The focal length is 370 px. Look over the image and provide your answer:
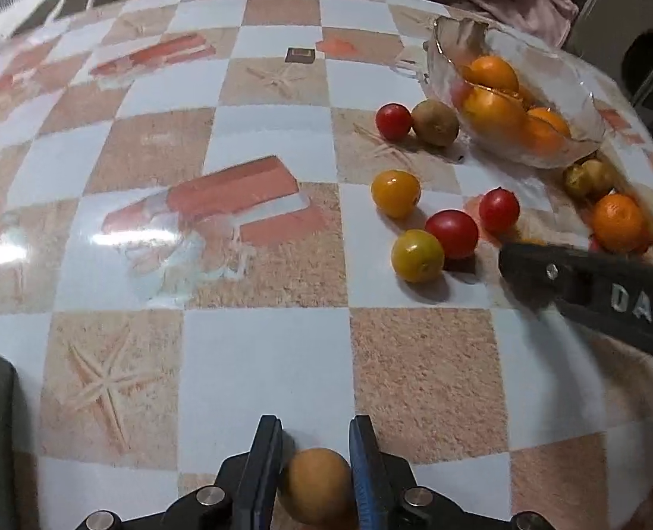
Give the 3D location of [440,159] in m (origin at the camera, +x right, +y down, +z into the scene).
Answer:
(0.064, -0.061, 0.195)

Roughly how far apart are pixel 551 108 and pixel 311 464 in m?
0.286

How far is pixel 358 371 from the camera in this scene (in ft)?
0.438

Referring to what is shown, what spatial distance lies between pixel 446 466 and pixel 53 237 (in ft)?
0.678

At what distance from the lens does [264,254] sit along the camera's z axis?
0.501 ft

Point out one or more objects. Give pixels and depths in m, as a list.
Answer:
- table (265, 355): 0.133 m
- tan round fruit (315, 491): 0.095 m

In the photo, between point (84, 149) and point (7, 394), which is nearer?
point (7, 394)

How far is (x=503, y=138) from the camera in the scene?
0.186m

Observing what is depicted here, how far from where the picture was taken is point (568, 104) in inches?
8.22

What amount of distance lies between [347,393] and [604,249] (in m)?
0.188

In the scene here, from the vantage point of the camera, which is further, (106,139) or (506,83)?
(506,83)

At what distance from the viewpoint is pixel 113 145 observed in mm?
178

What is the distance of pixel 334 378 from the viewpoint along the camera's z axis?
0.131 metres

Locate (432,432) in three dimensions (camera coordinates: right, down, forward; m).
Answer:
(0.041, 0.062, 0.125)

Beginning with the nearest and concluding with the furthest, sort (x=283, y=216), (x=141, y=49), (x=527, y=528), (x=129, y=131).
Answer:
1. (x=527, y=528)
2. (x=283, y=216)
3. (x=129, y=131)
4. (x=141, y=49)

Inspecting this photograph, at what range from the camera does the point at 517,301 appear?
0.157 m

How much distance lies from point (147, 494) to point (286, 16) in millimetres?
344

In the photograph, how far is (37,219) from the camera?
151mm
